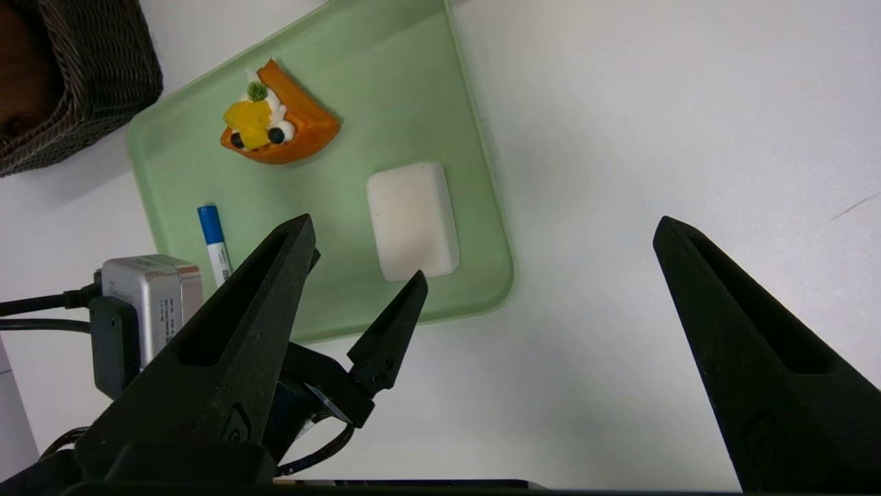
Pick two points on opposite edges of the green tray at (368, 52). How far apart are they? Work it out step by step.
True span ~ 27.3 cm
Edge pixels: (277, 32), (352, 333)
Span in pixels = sqrt((352 - 277)**2 + (333 - 32)**2) = 310 px
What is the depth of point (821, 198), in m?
0.26
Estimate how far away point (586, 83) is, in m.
0.30
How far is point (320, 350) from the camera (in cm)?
42.3
